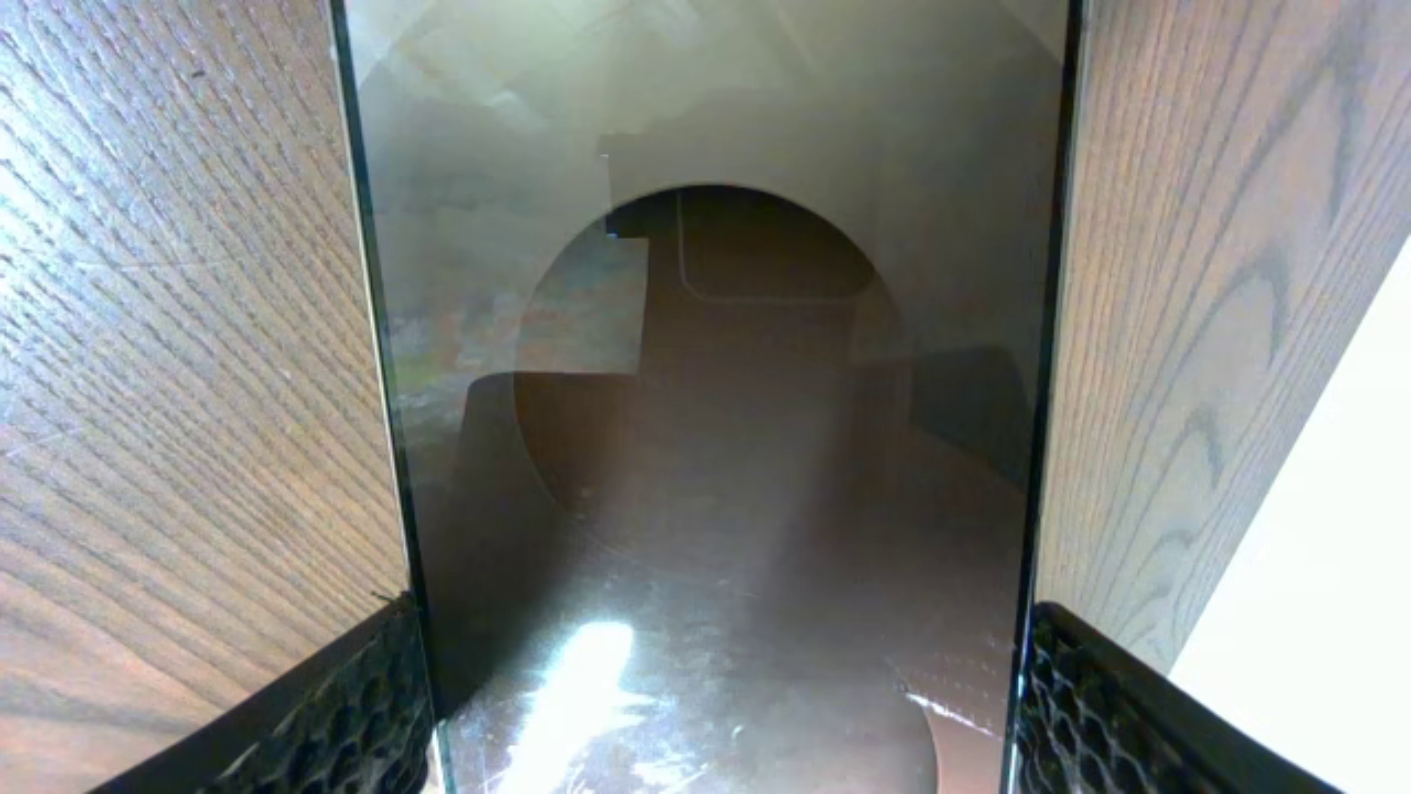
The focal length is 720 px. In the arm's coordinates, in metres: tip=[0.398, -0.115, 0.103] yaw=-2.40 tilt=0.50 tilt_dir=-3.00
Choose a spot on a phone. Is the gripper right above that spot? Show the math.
Phone: at (713, 199)
Spot straight below the gripper: (704, 651)
Offset right in the picture ≈ 0.010 m
Offset up in the picture ≈ 0.053 m
Picture right, in the arm's axes = (cos(yaw), sin(yaw)) = (cos(-2.40), sin(-2.40)) = (-0.737, -0.675)
Picture up, in the arm's axes = (-sin(yaw), cos(yaw)) = (0.675, -0.737)
Move = offset right × picture right + offset up × picture up = 0.010 × (-0.737, -0.675) + 0.053 × (0.675, -0.737) = (0.028, -0.046) m
Target = tip + move = (0.398, -0.115) + (0.028, -0.046) = (0.426, -0.161) m
Distance to move = √(0.028² + (-0.046)²) = 0.054 m
Lined up (within 0.02 m)? 0.054 ≥ 0.02, so no
